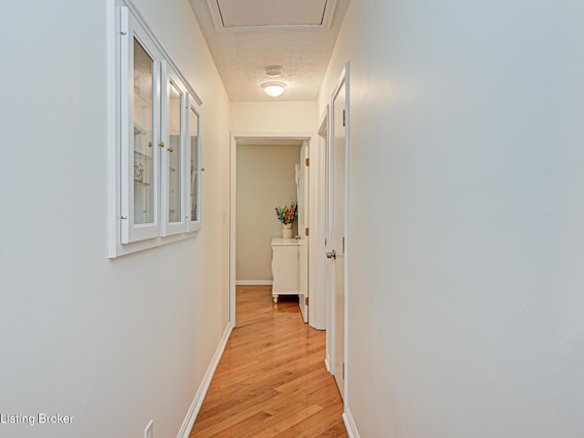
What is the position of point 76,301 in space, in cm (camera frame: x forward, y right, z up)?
(96, -52, -20)

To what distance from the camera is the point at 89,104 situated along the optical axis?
3.35 ft

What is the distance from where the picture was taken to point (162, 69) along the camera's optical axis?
164 centimetres

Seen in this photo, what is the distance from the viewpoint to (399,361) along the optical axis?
1340 mm

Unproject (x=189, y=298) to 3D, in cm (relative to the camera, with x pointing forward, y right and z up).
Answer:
(221, -57, -45)

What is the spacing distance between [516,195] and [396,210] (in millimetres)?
709

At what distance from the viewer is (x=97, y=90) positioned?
1.06 m

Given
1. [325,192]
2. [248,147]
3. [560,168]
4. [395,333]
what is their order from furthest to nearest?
[248,147] → [325,192] → [395,333] → [560,168]

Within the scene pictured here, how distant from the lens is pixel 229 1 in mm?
2264

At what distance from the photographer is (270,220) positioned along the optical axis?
6.54 metres

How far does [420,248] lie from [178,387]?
4.70 feet

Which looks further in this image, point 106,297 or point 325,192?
point 325,192

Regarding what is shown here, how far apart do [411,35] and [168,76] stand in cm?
104

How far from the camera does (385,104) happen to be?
5.03 ft

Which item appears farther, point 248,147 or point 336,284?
point 248,147

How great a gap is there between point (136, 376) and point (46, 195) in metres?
0.82

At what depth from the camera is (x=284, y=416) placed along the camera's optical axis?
2.34m

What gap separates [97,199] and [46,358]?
42 cm

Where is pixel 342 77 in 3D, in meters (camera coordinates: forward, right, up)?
(2.43, 0.31, 0.87)

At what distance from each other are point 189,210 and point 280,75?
1779 millimetres

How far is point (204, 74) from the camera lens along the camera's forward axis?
8.82 feet

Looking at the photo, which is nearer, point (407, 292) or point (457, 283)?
point (457, 283)

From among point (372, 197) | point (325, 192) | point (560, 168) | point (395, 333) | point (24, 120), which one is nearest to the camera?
point (560, 168)
